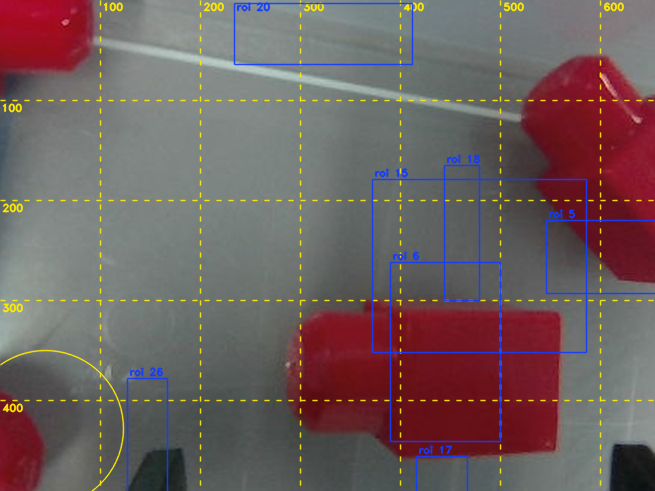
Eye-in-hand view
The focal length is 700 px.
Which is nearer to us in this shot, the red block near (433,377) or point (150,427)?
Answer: The red block near (433,377).
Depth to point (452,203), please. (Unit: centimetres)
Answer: ~18.6 centimeters.
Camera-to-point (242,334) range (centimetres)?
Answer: ~17.4 centimeters.
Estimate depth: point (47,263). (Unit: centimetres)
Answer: ~16.3 centimeters.
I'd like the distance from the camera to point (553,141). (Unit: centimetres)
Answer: ~17.2 centimeters.
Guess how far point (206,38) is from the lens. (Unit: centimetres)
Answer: ~17.1 centimeters.
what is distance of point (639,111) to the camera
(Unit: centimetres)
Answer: ~16.4 centimeters.
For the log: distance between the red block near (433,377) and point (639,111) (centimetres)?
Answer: ~8.1 centimeters.
